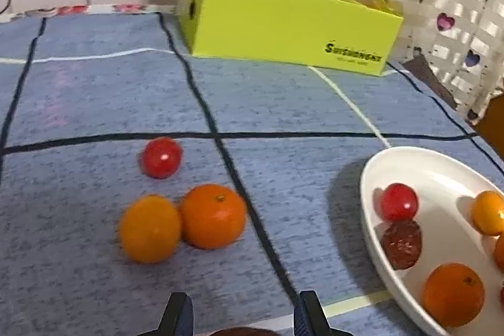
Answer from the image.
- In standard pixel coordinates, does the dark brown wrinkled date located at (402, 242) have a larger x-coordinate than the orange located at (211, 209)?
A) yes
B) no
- A) yes
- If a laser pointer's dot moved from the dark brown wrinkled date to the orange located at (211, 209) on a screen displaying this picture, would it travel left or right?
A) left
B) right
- A) left
